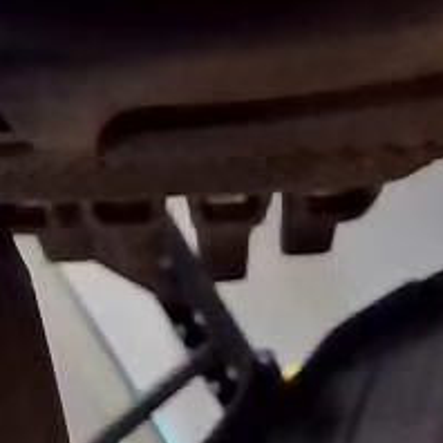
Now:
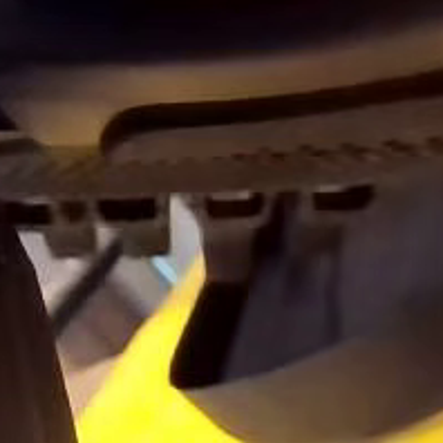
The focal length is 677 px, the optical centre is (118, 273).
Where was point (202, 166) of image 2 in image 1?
on the gripper
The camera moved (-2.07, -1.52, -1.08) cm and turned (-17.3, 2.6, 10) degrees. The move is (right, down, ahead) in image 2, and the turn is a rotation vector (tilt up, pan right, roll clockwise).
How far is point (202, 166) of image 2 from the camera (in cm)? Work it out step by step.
In image 1: it moves with the camera, so can't triangulate
Depth by eye ~ 7.4 cm
